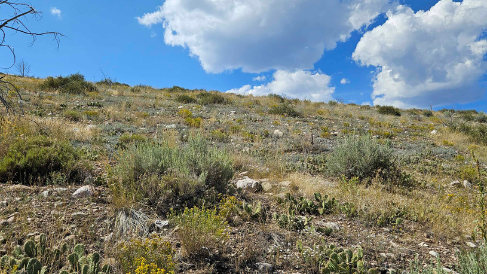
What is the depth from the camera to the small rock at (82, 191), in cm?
388.3
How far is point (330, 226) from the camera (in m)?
3.734
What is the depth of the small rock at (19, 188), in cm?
382.1
